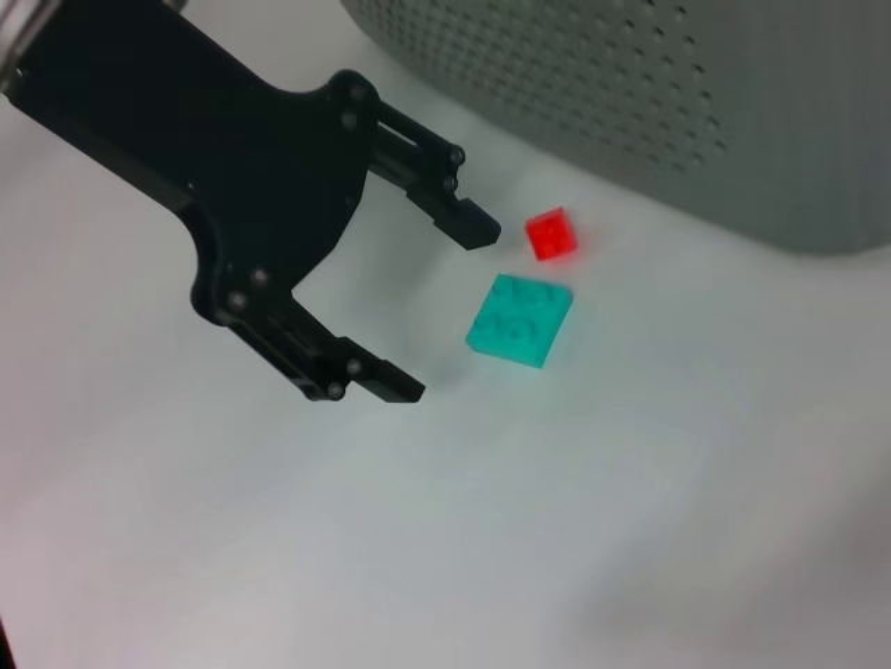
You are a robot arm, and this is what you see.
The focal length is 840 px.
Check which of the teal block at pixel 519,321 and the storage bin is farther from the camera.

I think the teal block.

